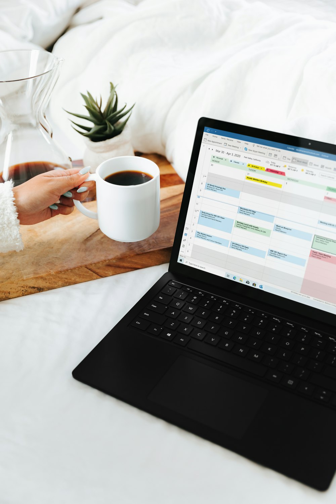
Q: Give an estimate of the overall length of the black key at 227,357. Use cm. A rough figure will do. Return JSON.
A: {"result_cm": 9}
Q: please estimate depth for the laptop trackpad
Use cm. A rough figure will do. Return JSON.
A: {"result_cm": 72}
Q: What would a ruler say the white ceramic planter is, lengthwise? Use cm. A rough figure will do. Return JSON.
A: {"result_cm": 8}
